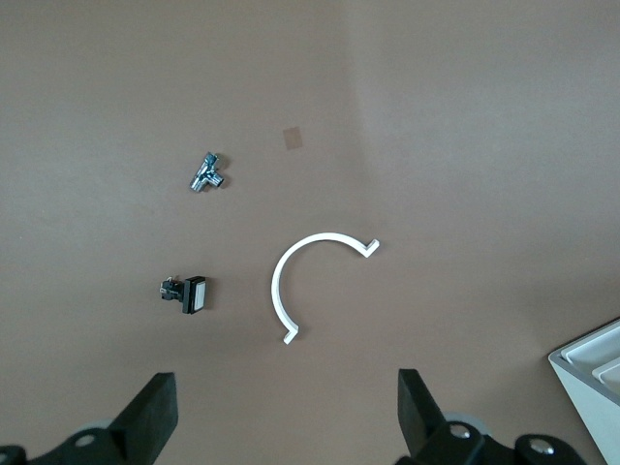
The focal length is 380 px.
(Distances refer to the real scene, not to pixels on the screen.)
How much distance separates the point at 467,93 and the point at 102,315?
0.627m

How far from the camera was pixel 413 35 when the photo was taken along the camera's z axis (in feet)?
1.693

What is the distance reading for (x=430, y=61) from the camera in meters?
0.518

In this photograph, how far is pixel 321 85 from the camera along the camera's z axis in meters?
0.527

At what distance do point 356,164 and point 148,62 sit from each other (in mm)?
332

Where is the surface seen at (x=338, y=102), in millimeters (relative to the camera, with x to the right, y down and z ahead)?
(36, -190, 528)

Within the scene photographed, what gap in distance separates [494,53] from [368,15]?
0.182 meters

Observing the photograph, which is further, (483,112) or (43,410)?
(43,410)

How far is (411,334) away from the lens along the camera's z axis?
553 millimetres

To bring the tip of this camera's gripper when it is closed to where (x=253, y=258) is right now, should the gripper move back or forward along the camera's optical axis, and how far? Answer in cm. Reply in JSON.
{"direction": "forward", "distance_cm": 38.8}

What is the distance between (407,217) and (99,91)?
481 millimetres

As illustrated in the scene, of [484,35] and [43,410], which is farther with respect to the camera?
[43,410]

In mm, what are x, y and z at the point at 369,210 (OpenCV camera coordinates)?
(81, -37, 539)

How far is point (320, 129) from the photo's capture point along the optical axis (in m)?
0.532

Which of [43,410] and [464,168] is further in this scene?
[43,410]

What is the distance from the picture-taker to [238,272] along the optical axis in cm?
55.5

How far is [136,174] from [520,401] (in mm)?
662

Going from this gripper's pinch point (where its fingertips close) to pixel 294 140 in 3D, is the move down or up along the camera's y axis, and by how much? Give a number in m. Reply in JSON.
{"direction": "up", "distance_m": 0.199}

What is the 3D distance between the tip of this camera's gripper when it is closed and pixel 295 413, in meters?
0.456

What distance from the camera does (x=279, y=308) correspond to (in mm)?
538

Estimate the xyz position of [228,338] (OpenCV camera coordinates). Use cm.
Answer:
(-12.8, 15.3, 56.4)

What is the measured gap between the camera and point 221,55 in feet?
1.733

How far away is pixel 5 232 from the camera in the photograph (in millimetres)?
563

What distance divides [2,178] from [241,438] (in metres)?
0.533

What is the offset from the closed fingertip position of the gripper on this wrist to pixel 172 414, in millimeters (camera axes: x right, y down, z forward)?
(-45, 8, -17)
